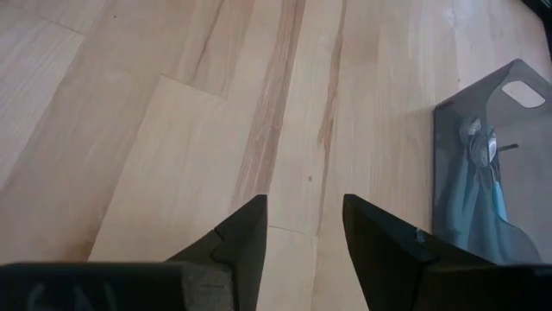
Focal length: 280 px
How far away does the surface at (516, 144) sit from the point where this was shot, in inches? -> 13.3 inches.
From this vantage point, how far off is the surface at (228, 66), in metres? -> 0.210 metres.
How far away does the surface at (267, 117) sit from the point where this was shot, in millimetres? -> 215 millimetres.
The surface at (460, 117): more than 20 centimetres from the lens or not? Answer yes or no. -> Yes.
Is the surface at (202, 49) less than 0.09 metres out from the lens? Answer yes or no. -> No.
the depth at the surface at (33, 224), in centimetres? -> 13.8 centimetres.
